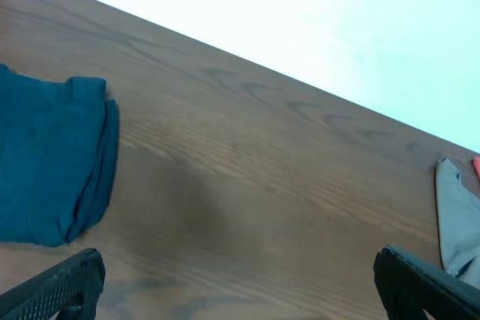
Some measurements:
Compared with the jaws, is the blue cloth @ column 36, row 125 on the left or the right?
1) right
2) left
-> 2
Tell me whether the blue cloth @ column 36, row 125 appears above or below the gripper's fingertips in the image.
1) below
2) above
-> 2
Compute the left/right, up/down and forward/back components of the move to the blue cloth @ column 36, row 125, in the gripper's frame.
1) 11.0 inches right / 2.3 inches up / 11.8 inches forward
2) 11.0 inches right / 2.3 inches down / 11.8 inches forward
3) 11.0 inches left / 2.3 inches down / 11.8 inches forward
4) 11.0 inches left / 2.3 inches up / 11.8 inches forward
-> 3
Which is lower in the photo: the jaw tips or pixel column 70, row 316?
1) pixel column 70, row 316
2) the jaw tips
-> 1
